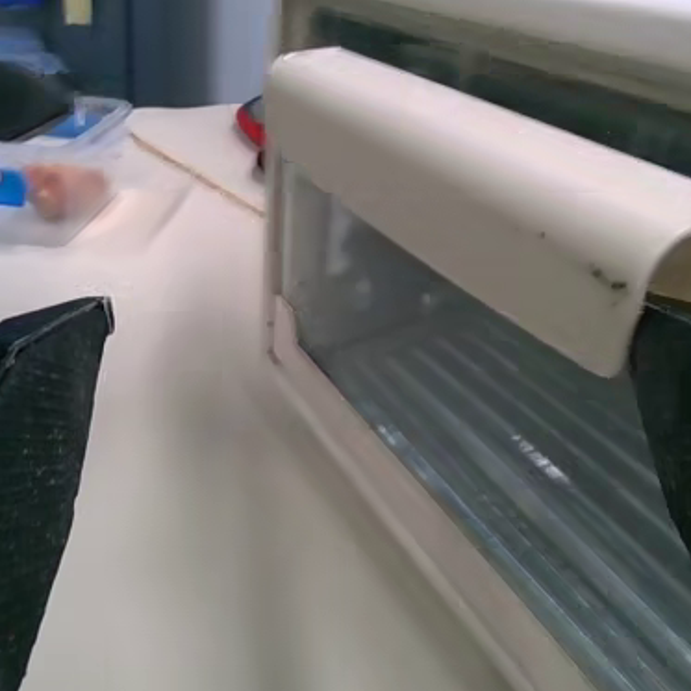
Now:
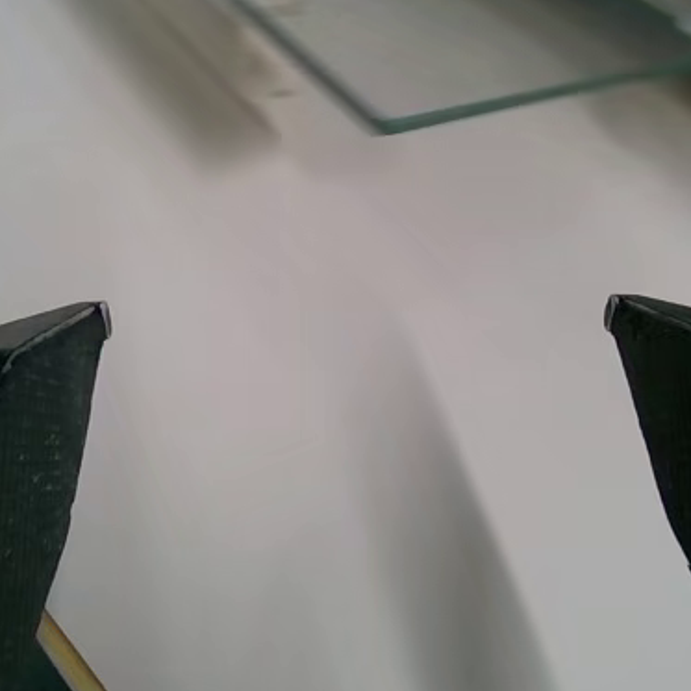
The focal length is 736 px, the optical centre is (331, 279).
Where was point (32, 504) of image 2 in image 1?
on the gripper
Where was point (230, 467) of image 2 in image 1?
out of view
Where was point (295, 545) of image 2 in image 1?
out of view
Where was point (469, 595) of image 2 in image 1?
out of view
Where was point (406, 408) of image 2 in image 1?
out of view
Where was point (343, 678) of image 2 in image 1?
out of view
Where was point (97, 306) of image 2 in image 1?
on the gripper
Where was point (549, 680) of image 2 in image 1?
out of view
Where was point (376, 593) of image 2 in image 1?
out of view
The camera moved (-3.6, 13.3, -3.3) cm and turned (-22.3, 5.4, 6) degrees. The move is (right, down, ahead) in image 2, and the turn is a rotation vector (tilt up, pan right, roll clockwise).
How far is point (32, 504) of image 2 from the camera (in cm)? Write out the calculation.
In image 1: it moves with the camera, so can't triangulate
Depth ≈ 7.4 cm
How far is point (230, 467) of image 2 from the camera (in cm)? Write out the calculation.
In image 1: out of view, so can't triangulate
Depth ≈ 13.8 cm
